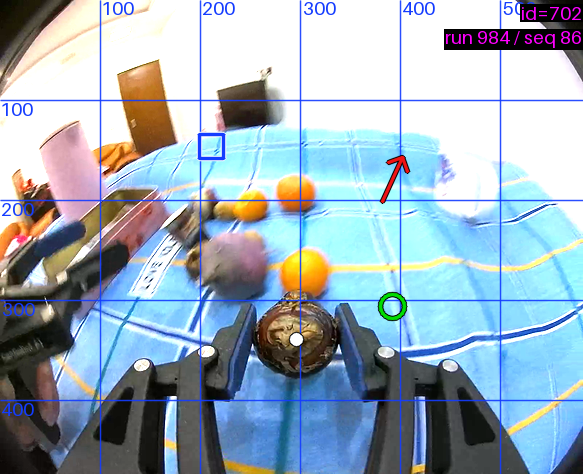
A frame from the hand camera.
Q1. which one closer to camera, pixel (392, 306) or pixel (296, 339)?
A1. Pixel (296, 339), I think.

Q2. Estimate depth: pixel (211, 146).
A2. 14.2 in, roughly.

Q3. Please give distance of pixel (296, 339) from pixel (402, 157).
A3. Approximately 12.6 in.

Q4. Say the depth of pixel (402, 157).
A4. The depth is 11.6 in.

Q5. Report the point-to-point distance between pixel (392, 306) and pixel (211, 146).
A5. Around 15.2 in, point to point.

